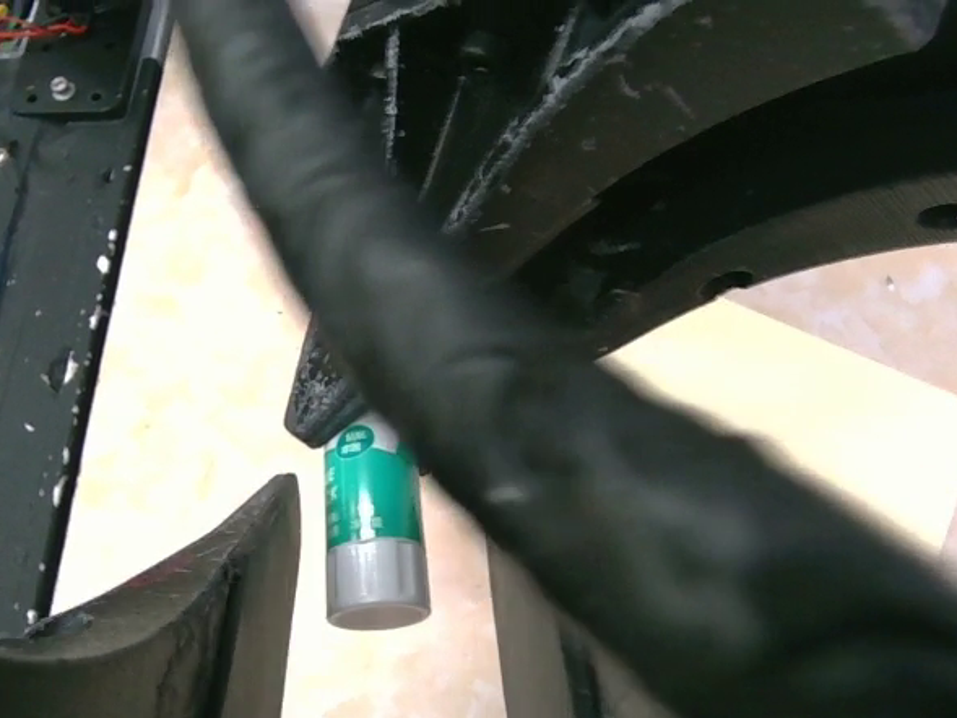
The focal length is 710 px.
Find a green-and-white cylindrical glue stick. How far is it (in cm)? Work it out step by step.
Location: (376, 553)
Opposite edges: (327, 523), (420, 522)
Size in the image = sqrt((420 - 327)^2 + (523 - 522)^2) = 93 px
Real size: about 1.7 cm
Depth = focal length * real size / size in the image = 710 * 1.7 / 93 = 13.0 cm
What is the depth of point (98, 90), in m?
0.415
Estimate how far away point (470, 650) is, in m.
0.301
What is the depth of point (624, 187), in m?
0.123
